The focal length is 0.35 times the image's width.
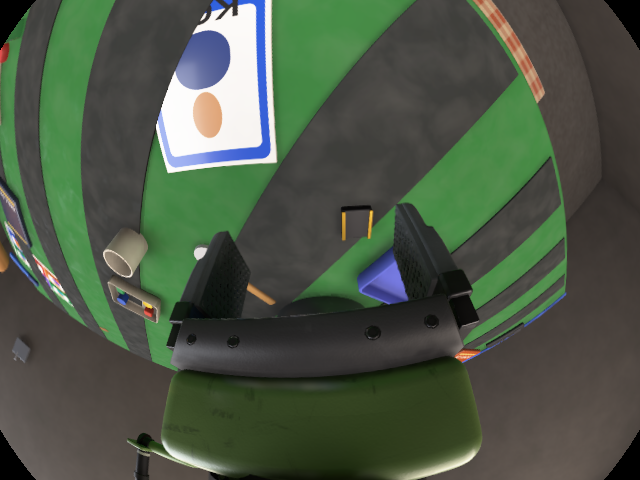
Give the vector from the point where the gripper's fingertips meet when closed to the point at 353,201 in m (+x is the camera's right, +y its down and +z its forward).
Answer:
(0.040, -0.043, 0.108)

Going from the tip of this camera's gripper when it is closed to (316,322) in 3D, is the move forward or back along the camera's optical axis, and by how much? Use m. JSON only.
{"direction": "back", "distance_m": 0.067}

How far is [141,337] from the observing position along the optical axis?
1.824 feet

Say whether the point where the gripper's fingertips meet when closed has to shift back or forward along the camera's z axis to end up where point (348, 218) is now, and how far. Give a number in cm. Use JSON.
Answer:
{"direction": "forward", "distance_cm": 11.2}

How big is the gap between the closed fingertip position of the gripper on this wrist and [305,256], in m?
0.164

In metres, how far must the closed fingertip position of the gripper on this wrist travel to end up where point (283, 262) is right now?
0.178

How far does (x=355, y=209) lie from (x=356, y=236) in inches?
1.46

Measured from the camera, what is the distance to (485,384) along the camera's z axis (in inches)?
53.32

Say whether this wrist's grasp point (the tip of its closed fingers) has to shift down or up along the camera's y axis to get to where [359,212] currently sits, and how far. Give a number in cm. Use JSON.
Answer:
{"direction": "up", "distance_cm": 3.1}

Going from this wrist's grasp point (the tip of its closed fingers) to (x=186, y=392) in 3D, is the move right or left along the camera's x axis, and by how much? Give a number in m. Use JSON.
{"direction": "left", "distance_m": 0.037}

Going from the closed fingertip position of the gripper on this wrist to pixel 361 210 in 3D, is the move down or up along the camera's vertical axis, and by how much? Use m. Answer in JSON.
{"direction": "up", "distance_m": 0.033}

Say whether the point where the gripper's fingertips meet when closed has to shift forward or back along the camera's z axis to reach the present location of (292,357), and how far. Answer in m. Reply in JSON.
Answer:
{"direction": "back", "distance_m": 0.074}

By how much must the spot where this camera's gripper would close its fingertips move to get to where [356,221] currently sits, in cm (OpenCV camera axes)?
(4.4, -2.2, 11.5)

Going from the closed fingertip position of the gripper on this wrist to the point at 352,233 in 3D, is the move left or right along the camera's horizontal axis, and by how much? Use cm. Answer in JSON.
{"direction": "right", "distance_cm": 4.1}

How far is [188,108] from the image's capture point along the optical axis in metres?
0.162

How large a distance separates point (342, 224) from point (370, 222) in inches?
1.24

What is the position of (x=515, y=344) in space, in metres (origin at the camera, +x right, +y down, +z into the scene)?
(1.747, 0.934, 1.304)

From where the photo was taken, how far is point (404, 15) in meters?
0.111

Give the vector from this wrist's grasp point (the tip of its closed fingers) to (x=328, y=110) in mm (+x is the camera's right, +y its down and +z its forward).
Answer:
(11, -115, 43)

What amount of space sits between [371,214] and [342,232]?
0.039 m
